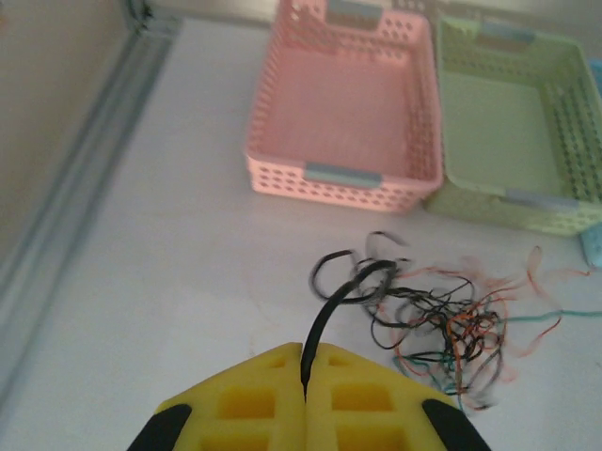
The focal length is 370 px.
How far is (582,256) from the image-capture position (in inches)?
17.97

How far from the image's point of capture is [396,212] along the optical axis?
17.66 inches

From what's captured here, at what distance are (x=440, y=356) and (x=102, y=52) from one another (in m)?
0.614

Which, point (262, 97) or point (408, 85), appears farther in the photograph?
point (408, 85)

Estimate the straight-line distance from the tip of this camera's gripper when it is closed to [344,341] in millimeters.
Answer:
301

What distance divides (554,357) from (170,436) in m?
0.461

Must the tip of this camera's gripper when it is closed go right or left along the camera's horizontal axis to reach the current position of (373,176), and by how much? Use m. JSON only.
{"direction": "right", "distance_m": 0.072}

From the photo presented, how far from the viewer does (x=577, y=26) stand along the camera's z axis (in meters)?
0.554

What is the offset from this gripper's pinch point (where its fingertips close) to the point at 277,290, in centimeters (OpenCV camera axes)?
(-2.7, 3.5, 30.2)

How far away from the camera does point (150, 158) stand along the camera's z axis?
45.3 cm

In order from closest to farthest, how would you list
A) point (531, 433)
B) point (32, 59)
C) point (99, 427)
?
point (99, 427) → point (531, 433) → point (32, 59)

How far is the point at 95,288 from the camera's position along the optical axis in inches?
14.79

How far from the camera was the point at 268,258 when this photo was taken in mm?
411

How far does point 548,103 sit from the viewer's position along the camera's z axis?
0.552m

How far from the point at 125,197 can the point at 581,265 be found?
0.555 metres

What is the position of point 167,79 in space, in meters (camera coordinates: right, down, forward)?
(-0.187, -0.204, 0.514)

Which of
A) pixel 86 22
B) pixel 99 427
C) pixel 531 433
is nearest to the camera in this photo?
pixel 99 427

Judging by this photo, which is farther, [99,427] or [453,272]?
[453,272]

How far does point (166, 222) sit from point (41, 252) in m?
0.134

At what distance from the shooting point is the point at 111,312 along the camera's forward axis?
1.204 feet

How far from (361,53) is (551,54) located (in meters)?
0.271

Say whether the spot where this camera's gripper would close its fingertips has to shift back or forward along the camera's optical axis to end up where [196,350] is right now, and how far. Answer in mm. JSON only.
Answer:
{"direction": "forward", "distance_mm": 266}

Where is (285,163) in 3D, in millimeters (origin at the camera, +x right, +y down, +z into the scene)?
(-16, -61, 372)

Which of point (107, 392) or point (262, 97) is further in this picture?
point (262, 97)

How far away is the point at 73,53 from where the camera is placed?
0.484 m

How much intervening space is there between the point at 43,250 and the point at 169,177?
0.511 feet

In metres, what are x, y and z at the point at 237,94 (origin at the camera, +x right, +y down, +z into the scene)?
(-0.090, -0.183, 0.516)
